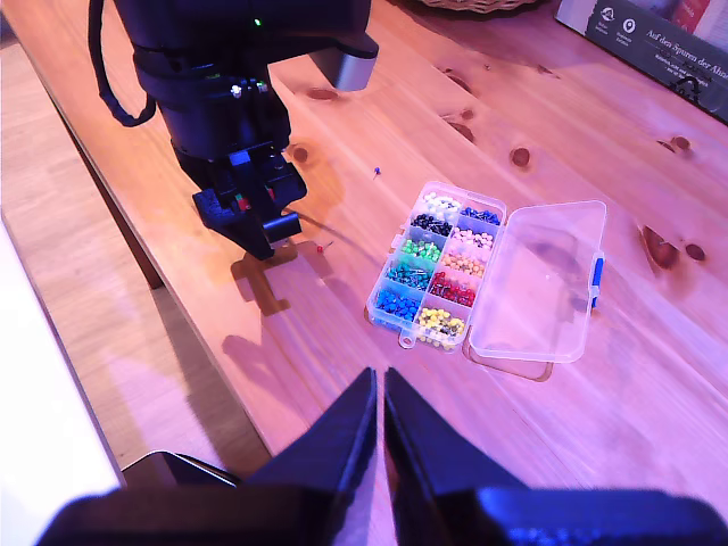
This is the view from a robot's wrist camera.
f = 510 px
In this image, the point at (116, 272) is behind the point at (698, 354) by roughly 0.969m.
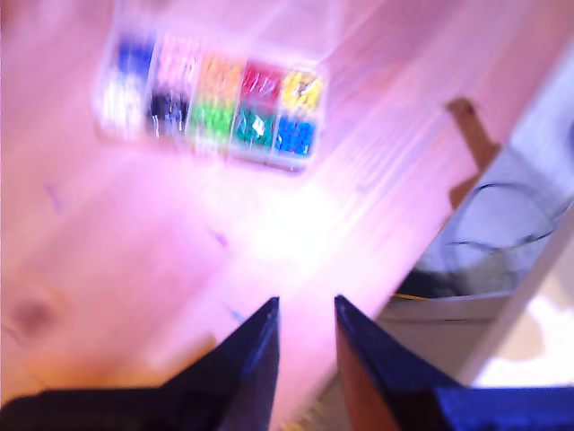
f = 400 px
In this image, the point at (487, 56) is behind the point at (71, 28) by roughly 0.056m.
